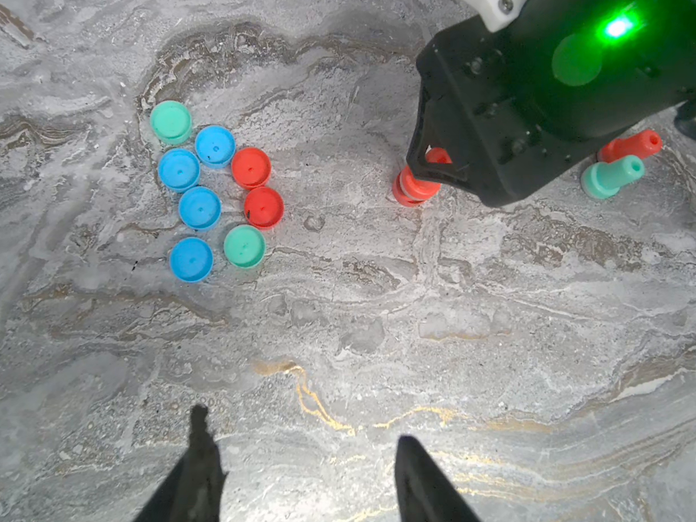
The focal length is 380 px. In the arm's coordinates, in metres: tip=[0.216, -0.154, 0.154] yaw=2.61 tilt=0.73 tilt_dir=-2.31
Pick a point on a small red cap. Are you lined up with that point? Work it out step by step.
Small red cap: at (264, 206)
Where the gripper would land if lowered vertically: (264, 391)
Error right in the picture ≈ -0.003 m
Error up in the picture ≈ 0.108 m
Picture right, in the arm's axes = (cos(yaw), sin(yaw)) = (cos(2.61), sin(2.61)) = (-0.862, 0.507)
Picture up, in the arm's axes = (-sin(yaw), cos(yaw)) = (-0.507, -0.862)
Move = error right * picture right + error up * picture up = -0.003 * (-0.862, 0.507) + 0.108 * (-0.507, -0.862) = (-0.052, -0.095) m
Goal = tip + move = (0.216, -0.154) + (-0.052, -0.095) = (0.164, -0.249) m
Length of the move = sqrt((-0.052)^2 + (-0.095)^2) = 0.108 m
Lined up (within 0.02 m)? 0.108 >= 0.02, so no
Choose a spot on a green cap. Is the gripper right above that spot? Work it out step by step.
Green cap: at (173, 125)
Where the gripper would land if lowered vertically: (264, 391)
Error right in the picture ≈ -0.064 m
Error up in the picture ≈ 0.158 m
Picture right, in the arm's axes = (cos(yaw), sin(yaw)) = (cos(2.61), sin(2.61)) = (-0.862, 0.507)
Picture up, in the arm's axes = (-sin(yaw), cos(yaw)) = (-0.507, -0.862)
Move = error right * picture right + error up * picture up = -0.064 * (-0.862, 0.507) + 0.158 * (-0.507, -0.862) = (-0.025, -0.169) m
Goal = tip + move = (0.216, -0.154) + (-0.025, -0.169) = (0.191, -0.323) m
Length of the move = sqrt((-0.025)^2 + (-0.169)^2) = 0.171 m
Lined up (within 0.02 m)? 0.171 >= 0.02, so no
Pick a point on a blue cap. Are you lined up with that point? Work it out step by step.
Blue cap: at (214, 144)
Where the gripper would land if lowered vertically: (264, 391)
Error right in the picture ≈ -0.037 m
Error up in the picture ≈ 0.148 m
Picture right, in the arm's axes = (cos(yaw), sin(yaw)) = (cos(2.61), sin(2.61)) = (-0.862, 0.507)
Picture up, in the arm's axes = (-sin(yaw), cos(yaw)) = (-0.507, -0.862)
Move = error right * picture right + error up * picture up = -0.037 * (-0.862, 0.507) + 0.148 * (-0.507, -0.862) = (-0.043, -0.146) m
Goal = tip + move = (0.216, -0.154) + (-0.043, -0.146) = (0.173, -0.300) m
Length of the move = sqrt((-0.043)^2 + (-0.146)^2) = 0.152 m
Lined up (within 0.02 m)? 0.152 >= 0.02, so no
